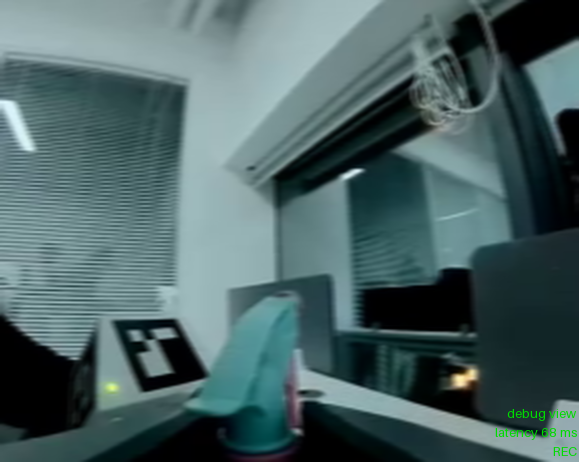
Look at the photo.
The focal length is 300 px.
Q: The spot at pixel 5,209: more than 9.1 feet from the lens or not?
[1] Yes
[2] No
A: 2
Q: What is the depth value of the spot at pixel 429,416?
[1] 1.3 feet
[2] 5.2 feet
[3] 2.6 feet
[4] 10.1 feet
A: 1
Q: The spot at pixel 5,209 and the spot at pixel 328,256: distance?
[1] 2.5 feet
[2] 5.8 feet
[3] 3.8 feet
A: 2
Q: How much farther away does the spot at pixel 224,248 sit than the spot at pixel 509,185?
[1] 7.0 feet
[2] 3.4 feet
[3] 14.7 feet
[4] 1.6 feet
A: 2
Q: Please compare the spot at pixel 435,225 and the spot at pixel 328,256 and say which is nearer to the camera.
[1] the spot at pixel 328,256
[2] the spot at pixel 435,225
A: 2
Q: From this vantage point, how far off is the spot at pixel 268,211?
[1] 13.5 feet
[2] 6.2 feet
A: 2
